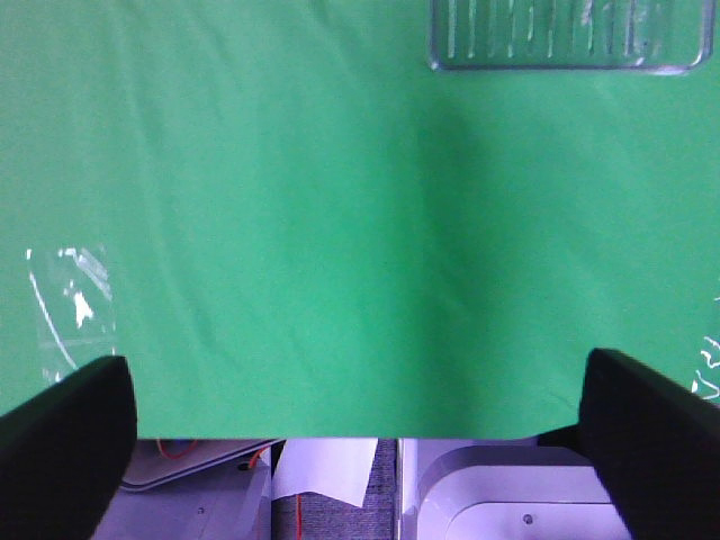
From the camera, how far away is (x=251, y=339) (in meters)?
0.341

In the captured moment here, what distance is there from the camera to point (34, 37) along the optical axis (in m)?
0.314

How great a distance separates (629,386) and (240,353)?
0.272 meters

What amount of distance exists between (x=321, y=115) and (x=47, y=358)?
224mm

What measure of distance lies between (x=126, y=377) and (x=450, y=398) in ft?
0.862

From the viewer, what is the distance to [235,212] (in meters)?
0.329

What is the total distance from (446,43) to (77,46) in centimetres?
20.7

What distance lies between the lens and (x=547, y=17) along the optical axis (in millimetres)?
308

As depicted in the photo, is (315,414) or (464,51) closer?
(464,51)

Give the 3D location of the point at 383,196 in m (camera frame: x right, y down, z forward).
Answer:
(0.015, -0.029, 0.326)

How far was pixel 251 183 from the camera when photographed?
32.6 cm

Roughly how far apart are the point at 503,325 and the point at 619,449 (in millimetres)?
234

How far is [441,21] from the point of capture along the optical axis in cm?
30.9

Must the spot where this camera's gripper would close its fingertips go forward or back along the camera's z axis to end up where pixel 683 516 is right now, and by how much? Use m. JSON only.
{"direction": "back", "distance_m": 0.032}

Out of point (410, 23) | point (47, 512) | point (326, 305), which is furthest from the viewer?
point (326, 305)

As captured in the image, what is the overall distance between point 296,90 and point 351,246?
0.096 m

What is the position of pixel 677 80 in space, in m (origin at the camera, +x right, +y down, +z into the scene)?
(0.180, -0.092, 0.315)

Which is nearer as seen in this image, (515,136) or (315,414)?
(515,136)

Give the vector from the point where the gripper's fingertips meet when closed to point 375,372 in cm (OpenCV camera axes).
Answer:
(1.1, 4.7, 22.3)

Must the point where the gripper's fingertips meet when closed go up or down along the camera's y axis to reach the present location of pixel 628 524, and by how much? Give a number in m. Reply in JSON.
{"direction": "down", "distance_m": 0.021}

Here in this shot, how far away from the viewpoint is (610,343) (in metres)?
0.339

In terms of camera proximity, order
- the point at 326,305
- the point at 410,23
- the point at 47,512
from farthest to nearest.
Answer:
the point at 326,305
the point at 410,23
the point at 47,512

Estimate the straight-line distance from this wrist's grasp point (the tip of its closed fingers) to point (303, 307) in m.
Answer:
0.220

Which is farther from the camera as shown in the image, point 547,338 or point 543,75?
point 547,338

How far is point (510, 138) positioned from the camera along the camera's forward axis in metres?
0.321

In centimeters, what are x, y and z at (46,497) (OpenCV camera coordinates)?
(-4.9, 4.0, 8.9)

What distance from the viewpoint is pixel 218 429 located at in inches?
13.80
